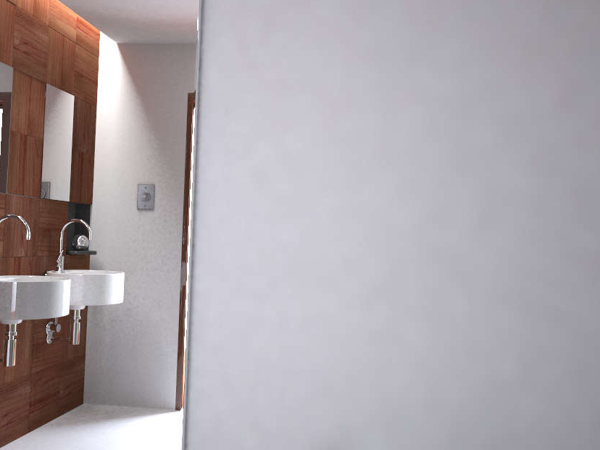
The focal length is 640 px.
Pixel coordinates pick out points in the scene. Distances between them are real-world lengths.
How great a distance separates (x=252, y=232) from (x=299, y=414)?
0.43 metres

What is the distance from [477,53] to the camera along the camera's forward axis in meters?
1.42

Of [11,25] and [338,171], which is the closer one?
[338,171]

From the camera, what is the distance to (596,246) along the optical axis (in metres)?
1.38

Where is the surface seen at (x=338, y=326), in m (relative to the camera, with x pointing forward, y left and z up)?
(1.45, -0.09, -0.23)

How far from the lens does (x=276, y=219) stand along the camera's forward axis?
1.48m

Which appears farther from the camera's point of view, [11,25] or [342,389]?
[11,25]

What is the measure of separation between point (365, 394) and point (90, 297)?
67cm

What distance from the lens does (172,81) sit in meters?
1.50

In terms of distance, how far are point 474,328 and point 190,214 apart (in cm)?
69

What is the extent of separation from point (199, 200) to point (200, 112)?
0.21 metres

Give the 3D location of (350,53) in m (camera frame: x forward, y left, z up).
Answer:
(1.46, -0.12, 0.39)

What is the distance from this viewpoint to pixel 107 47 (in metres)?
1.52

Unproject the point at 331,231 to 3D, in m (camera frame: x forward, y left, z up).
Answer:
(1.46, -0.07, -0.01)

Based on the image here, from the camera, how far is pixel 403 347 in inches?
56.3

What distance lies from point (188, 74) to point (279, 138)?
260 millimetres

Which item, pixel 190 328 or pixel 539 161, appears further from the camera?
pixel 190 328

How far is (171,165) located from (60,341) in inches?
19.2

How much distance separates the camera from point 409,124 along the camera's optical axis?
4.73ft

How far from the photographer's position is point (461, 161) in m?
1.42

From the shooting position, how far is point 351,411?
1.44 meters
